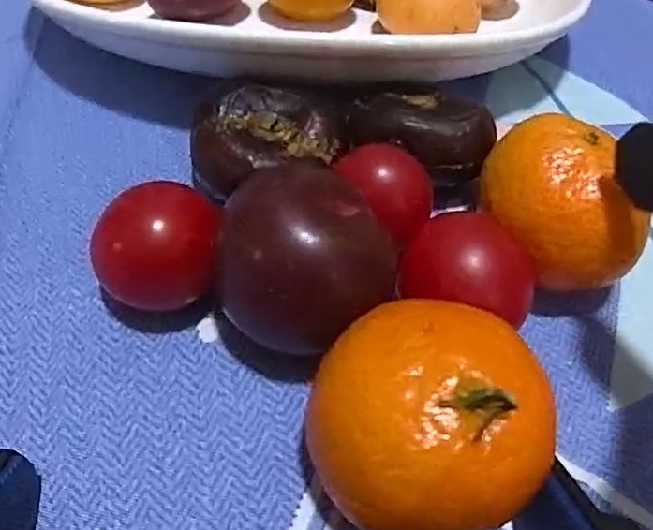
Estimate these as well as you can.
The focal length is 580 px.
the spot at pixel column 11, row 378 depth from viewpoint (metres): 0.117
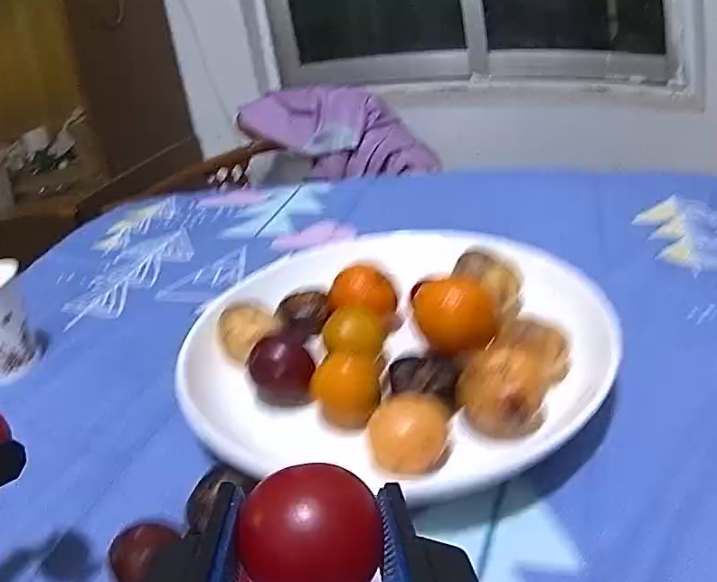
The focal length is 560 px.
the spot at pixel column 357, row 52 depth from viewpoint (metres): 1.489
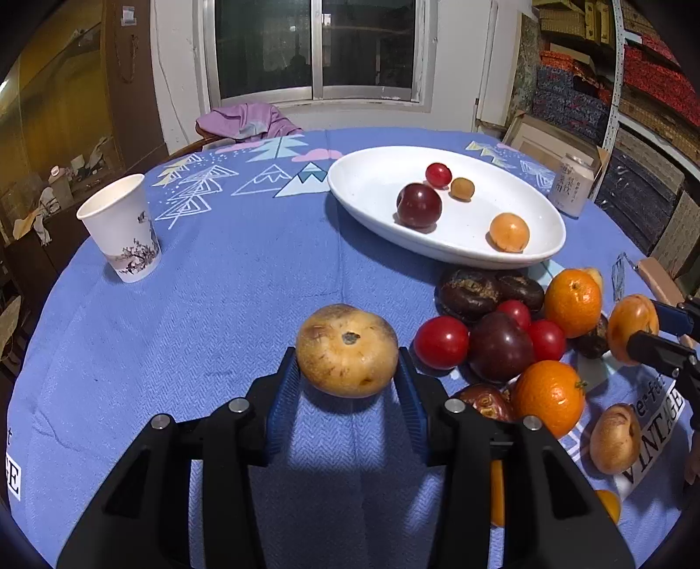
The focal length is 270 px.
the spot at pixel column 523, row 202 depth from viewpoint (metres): 0.268
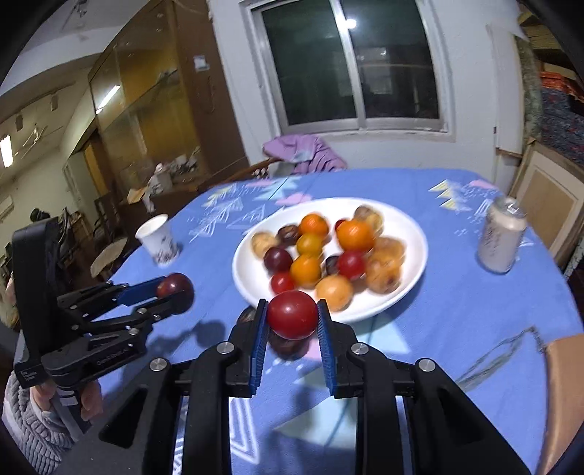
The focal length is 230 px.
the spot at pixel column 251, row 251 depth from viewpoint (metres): 0.329
